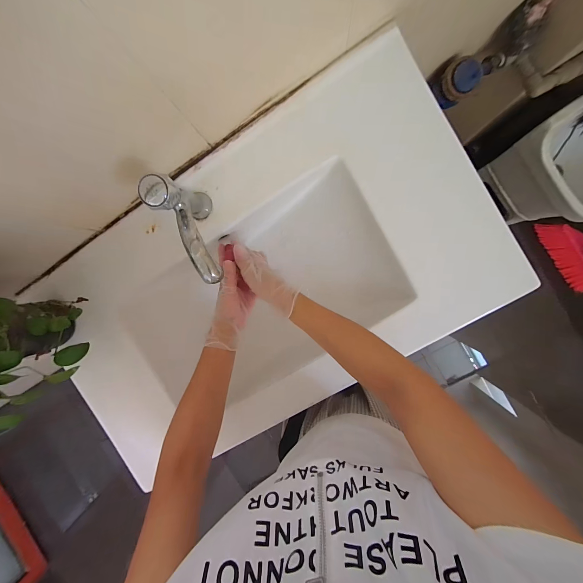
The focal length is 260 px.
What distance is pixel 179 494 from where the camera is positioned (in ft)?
1.008

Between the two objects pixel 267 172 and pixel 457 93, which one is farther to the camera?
pixel 457 93

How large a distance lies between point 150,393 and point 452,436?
18.84 inches

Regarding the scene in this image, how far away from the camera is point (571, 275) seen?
1069 mm

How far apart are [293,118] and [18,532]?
2.125 m

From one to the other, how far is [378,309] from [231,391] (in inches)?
12.32

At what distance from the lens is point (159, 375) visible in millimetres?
480

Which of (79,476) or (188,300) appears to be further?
(79,476)

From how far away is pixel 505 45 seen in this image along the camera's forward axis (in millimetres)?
591

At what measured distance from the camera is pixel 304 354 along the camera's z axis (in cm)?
51.8

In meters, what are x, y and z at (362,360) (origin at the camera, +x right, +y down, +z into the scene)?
(0.087, 0.084, 0.322)

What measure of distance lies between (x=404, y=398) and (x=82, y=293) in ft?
1.812

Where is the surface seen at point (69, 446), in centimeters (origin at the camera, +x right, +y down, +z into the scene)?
(-132.0, 92.1, 156.1)

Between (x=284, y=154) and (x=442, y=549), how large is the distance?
1.701 feet

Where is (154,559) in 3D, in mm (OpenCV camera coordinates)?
(-129, 253, 247)

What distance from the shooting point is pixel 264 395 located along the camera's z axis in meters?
0.507

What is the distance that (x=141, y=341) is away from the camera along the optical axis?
48.9cm

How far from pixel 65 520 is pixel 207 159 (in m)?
2.106

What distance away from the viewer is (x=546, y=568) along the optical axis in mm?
146

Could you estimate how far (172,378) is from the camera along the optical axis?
472mm

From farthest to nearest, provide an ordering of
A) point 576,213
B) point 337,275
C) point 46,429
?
point 46,429
point 576,213
point 337,275

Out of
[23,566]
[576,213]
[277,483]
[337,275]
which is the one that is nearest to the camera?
[277,483]

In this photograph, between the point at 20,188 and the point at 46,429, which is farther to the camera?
the point at 46,429
